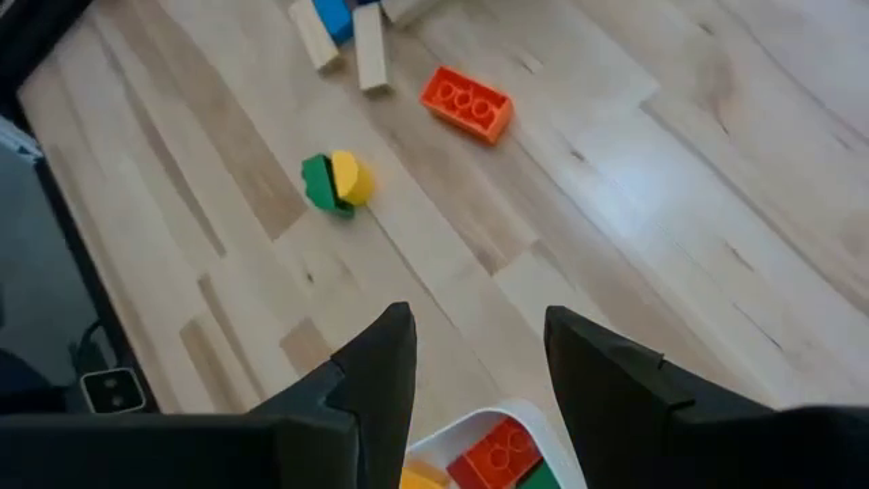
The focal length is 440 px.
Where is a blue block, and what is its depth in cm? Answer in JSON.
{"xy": [342, 33], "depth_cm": 38.3}
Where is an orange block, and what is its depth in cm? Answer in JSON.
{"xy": [459, 99], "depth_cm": 33.0}
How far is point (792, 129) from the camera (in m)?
0.275
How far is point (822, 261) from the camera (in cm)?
26.2
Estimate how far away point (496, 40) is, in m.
0.347
